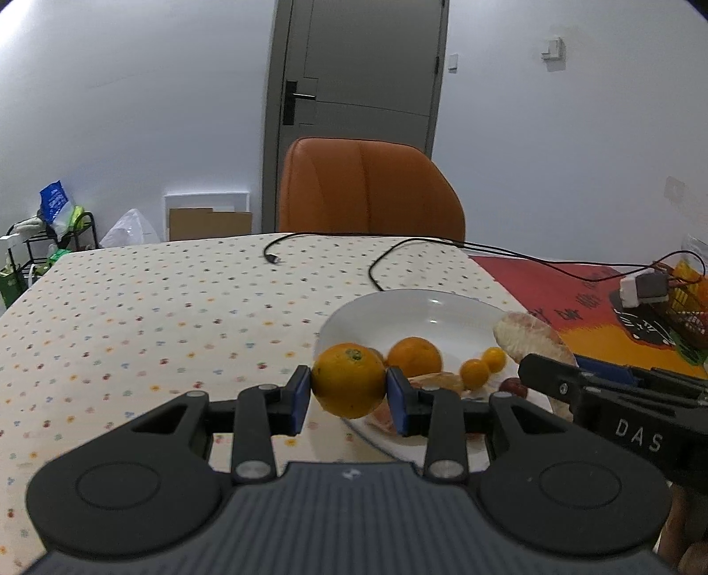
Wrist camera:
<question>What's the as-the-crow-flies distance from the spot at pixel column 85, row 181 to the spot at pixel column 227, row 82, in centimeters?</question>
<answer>The distance is about 93.6 cm.</answer>
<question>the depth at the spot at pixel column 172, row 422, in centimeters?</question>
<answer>The spot at pixel column 172, row 422 sits about 8.0 cm away.</answer>
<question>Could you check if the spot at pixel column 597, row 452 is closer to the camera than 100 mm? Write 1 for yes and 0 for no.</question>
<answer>1</answer>
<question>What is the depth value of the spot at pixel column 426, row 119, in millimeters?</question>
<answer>I'd say 1557 mm.</answer>
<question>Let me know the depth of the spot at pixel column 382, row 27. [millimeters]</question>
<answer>I'd estimate 1256 mm.</answer>
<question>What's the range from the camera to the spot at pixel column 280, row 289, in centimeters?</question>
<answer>Its depth is about 37.1 cm.</answer>
